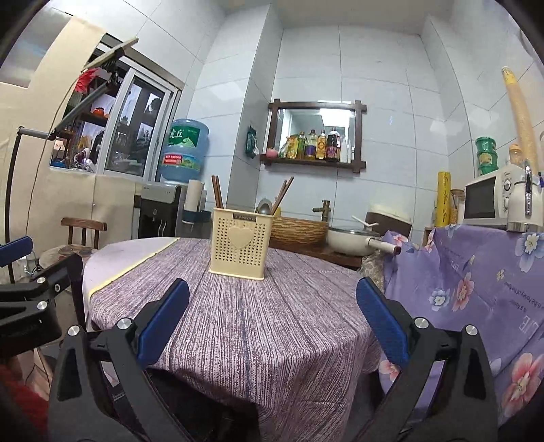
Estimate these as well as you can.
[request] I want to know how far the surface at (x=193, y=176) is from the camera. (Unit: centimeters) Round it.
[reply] 119
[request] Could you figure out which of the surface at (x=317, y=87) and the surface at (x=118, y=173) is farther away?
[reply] surface at (x=317, y=87)
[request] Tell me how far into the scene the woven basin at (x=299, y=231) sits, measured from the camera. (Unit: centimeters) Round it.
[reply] 106
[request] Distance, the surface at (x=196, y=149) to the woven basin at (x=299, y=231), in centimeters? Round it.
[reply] 77
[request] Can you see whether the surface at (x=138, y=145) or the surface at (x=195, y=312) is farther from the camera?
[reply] surface at (x=138, y=145)
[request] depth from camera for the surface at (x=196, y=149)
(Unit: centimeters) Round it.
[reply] 114
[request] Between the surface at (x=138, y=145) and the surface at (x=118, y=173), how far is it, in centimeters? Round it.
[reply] 25
